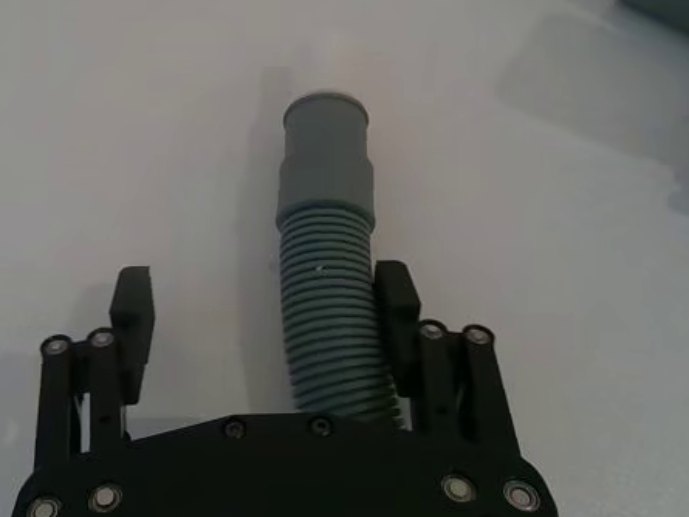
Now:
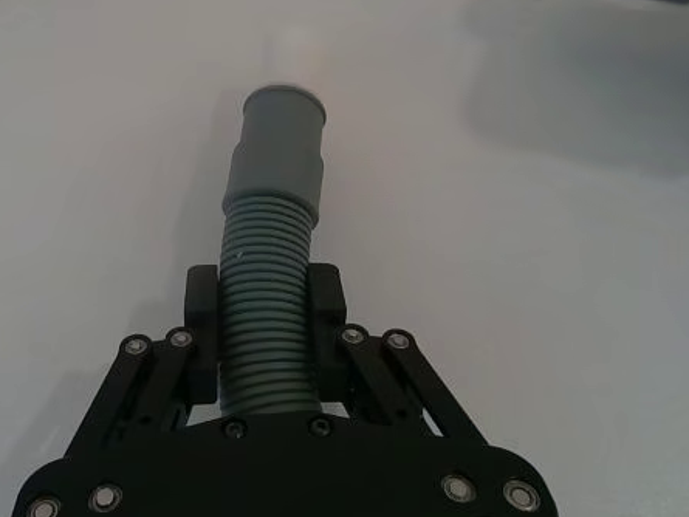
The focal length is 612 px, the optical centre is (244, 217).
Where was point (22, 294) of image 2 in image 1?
[34, 224]
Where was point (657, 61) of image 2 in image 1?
out of view
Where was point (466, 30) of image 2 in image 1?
[520, 17]
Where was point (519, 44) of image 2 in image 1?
[573, 38]
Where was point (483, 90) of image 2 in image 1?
[532, 79]
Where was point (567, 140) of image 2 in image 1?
[613, 139]
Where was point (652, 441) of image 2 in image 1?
[670, 449]
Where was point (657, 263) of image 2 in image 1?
out of view
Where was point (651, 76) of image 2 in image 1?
out of view
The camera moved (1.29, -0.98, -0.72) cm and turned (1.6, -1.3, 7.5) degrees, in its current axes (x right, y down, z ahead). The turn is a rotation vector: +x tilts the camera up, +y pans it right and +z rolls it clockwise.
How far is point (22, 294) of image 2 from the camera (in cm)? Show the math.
In image 1: (34, 224)
Lens distortion: small
With the camera's turn undone = (34, 224) rotated by (-1.6, 1.3, -7.5) degrees = (53, 267)
Shift in x = 53 - 22 = 31 px
Pixels from centre = 53 - 244 = -191 px
Depth = (focal length × move right - pixels from centre × move ahead) / shift = (612 × 1.29 - (-191) × (-0.72)) / 31 = (789.48 - 137.52) / 31 = 651.96 / 31 = 21.0 cm
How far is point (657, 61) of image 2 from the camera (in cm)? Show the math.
In image 1: out of view, so can't triangulate
Depth ≈ 21.5 cm
